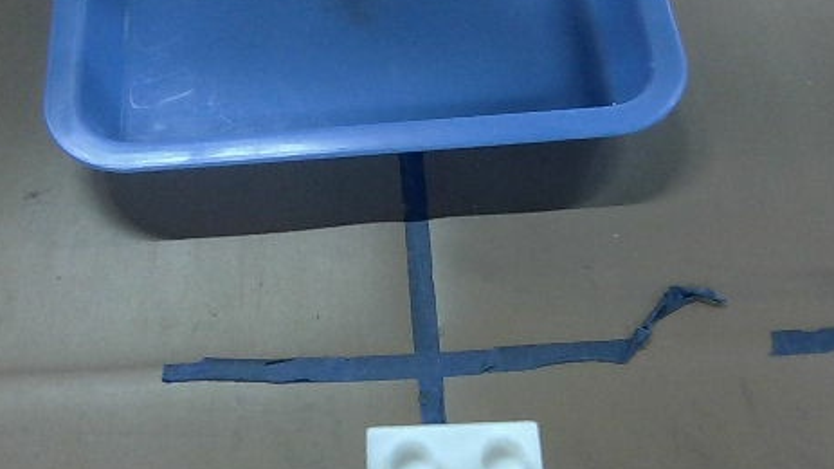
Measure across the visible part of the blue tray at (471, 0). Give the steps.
True span ≈ 26.3 cm
Edge pixels: (54, 0), (667, 0)
Apparent span = 667 - 54 = 613 px
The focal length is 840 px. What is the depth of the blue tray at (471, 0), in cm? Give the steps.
Distance from the camera = focal length · true span / apparent span = 840 · 26.3 / 613 = 36.0 cm
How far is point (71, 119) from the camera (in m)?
0.33
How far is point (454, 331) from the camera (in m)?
0.33
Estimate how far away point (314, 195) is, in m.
0.35
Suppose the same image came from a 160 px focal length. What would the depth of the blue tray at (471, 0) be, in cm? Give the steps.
Distance from the camera = focal length · true span / apparent span = 160 · 26.3 / 613 = 6.9 cm
